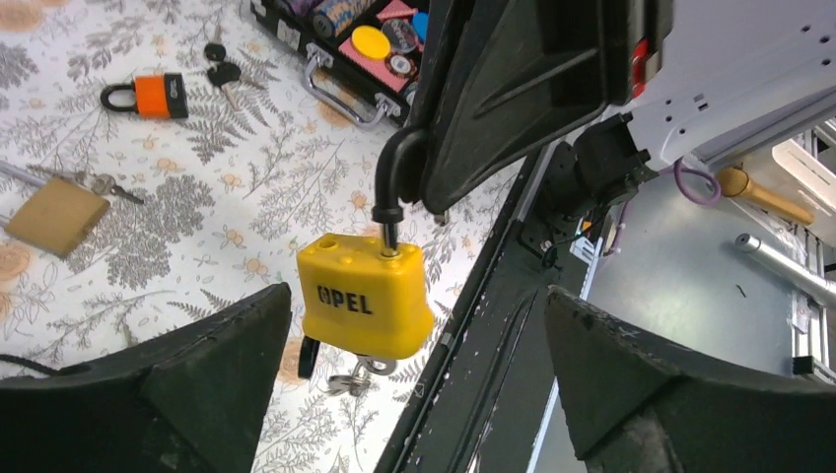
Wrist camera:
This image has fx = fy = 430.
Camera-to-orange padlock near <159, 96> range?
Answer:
About 16.0 inches
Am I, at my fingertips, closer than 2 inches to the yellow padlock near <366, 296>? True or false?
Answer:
True
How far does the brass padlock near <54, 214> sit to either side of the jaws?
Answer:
Left by 11.8 inches
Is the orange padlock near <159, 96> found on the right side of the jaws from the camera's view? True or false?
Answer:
False
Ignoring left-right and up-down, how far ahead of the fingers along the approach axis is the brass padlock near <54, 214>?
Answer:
About 6.2 inches
